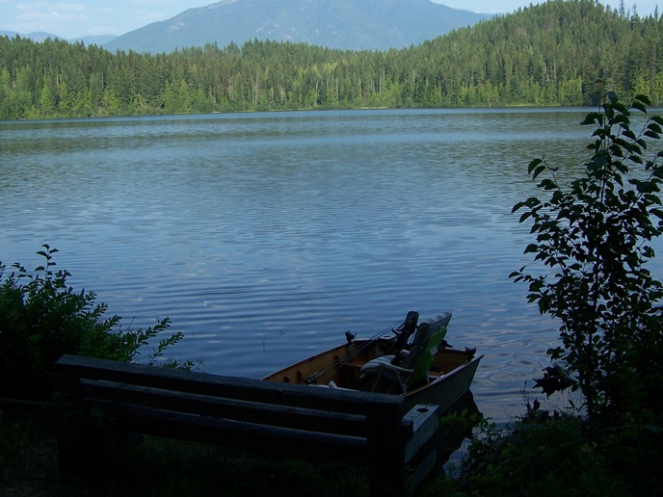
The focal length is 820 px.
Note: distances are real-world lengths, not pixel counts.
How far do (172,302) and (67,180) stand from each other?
26.6 meters

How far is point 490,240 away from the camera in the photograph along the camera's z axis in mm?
21104

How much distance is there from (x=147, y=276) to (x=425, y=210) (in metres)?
11.4

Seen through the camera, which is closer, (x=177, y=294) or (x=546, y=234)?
(x=546, y=234)

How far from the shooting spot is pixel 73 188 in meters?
36.6

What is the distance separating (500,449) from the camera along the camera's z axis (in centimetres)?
679

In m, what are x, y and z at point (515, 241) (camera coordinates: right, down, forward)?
(4.64, -0.18, 20.74)

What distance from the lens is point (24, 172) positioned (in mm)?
44872

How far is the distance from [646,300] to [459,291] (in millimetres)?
8995

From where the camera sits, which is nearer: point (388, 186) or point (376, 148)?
point (388, 186)

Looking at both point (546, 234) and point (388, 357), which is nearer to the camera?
point (546, 234)

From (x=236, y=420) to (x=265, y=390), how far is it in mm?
423

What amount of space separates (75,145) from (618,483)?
71819 millimetres

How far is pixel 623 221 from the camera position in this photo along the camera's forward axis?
7.37 metres

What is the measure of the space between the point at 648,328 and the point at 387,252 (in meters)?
13.3

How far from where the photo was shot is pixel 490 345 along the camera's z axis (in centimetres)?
1303

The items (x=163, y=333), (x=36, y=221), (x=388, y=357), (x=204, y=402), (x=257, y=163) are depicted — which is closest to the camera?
(x=204, y=402)

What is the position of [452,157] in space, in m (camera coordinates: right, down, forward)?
(7.17, -5.40, 48.55)

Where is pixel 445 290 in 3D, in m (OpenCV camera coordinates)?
(2.26, 0.83, 16.26)

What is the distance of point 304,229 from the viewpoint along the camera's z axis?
77.6ft

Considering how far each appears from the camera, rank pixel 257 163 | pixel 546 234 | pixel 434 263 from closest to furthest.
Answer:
pixel 546 234 < pixel 434 263 < pixel 257 163

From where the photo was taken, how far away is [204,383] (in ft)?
18.0

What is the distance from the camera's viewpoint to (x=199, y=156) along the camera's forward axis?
56.1 meters
